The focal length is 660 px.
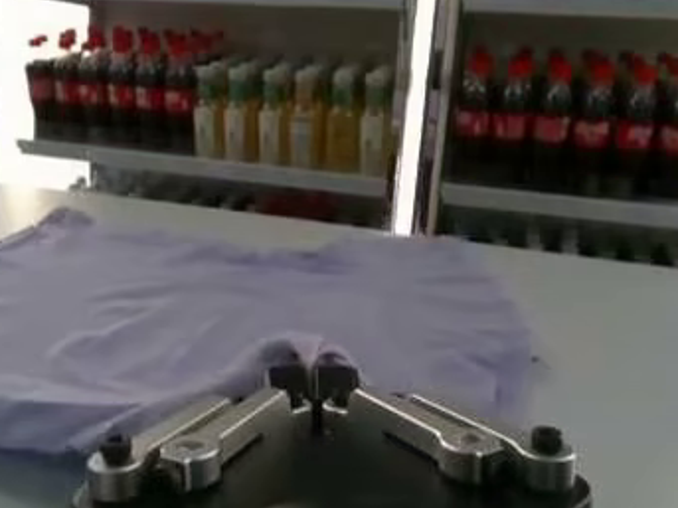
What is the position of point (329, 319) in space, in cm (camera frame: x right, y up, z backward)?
(-1.0, -5.8, -58.8)

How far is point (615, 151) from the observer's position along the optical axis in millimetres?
1220

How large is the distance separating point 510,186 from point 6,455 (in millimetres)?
1056

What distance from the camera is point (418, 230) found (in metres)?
1.25

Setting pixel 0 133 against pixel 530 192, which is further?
pixel 0 133

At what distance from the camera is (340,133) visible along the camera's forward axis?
133.6 cm

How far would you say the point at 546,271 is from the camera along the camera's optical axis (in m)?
0.71

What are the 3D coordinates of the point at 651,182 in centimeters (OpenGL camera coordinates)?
(56.9, 13.1, -123.3)

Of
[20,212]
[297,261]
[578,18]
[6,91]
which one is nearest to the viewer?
[297,261]

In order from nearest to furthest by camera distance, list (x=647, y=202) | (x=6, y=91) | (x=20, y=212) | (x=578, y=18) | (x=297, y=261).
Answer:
(x=297, y=261) → (x=20, y=212) → (x=647, y=202) → (x=578, y=18) → (x=6, y=91)

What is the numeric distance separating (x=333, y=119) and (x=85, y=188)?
76.2 centimetres

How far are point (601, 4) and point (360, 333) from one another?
34.53 inches

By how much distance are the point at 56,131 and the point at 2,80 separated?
0.94m

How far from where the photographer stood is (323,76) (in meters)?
1.36

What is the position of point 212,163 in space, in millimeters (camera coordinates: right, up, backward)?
(-273, 195, -1388)

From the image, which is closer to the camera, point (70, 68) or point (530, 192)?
point (530, 192)

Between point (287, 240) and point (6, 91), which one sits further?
point (6, 91)

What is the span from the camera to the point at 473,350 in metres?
0.55

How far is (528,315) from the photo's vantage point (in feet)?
2.03

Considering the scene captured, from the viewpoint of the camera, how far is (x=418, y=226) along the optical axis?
1249 millimetres

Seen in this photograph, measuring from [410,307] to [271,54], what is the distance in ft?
3.82

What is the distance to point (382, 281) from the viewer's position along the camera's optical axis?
66.7 centimetres

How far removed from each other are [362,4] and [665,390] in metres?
0.97
